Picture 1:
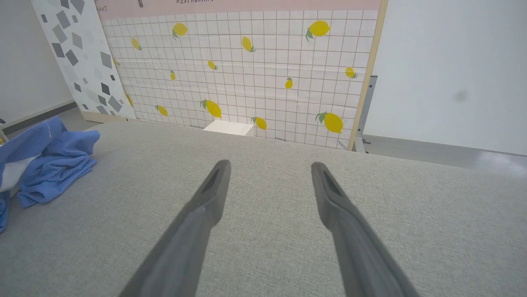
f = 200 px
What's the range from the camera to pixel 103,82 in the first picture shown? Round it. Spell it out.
One hundred fourteen centimetres

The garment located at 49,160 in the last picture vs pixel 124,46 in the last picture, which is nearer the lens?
The garment located at 49,160 in the last picture

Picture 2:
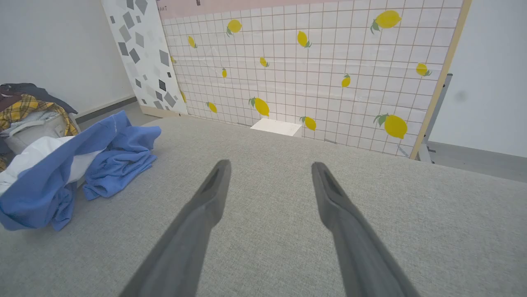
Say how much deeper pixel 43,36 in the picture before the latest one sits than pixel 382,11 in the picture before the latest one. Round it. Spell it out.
Seventy-two centimetres

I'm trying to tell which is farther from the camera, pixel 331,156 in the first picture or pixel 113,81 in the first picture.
Pixel 113,81 in the first picture

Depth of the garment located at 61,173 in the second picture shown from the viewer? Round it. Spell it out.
Twenty-five centimetres

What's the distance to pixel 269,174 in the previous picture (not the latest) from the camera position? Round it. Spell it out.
Thirty-four centimetres

